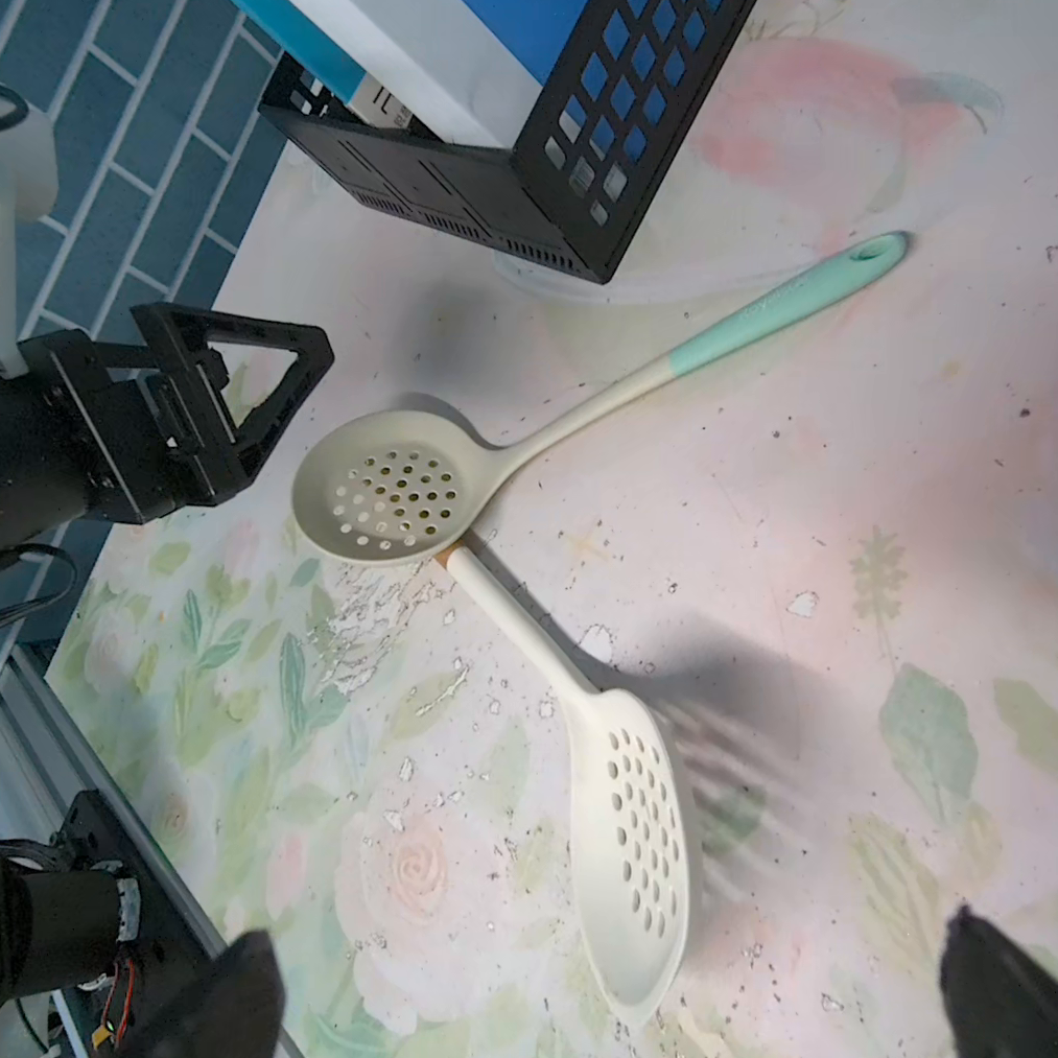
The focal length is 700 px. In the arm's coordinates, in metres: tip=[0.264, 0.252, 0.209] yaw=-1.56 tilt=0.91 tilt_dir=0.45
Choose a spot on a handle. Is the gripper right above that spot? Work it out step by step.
Handle: pixel (872, 257)
Where the gripper would land: (863, 868)
Error right in the picture ≈ 0.034 m
Error up in the picture ≈ 0.233 m
Picture right, in the arm's axes = (cos(yaw), sin(yaw)) = (cos(-1.56), sin(-1.56)) = (0.011, -1.000)
Picture up, in the arm's axes = (-sin(yaw), cos(yaw)) = (1.000, 0.011)
Move = error right * picture right + error up * picture up = 0.034 * (0.011, -1.000) + 0.233 * (1.000, 0.011) = (0.233, -0.031) m
New position = tip + move = (0.264, 0.252) + (0.233, -0.031) = (0.497, 0.221) m
Length of the move = sqrt(0.233^2 + (-0.031)^2) = 0.235 m
Lined up (within 0.02 m)? 0.235 >= 0.02, so no
